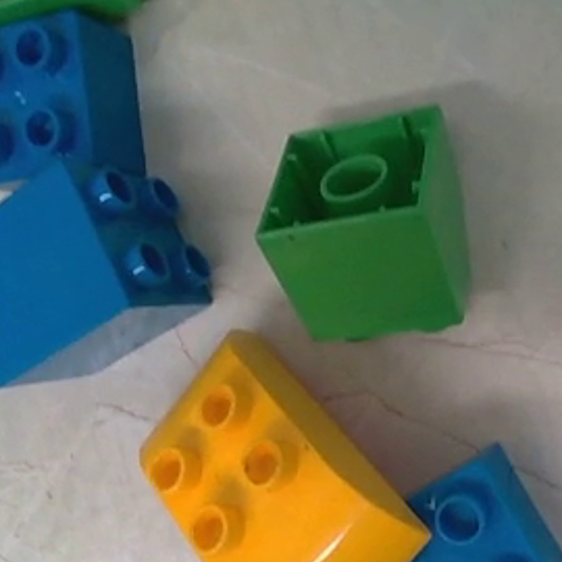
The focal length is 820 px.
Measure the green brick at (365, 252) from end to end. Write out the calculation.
Physical span ≈ 4.2 cm
Edges: (342, 125), (380, 334)
Span in pixels = √((380 - 342)² + (334 - 125)²) = 212 px
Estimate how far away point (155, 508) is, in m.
0.20
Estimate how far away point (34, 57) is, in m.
0.17
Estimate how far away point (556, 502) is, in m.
0.17
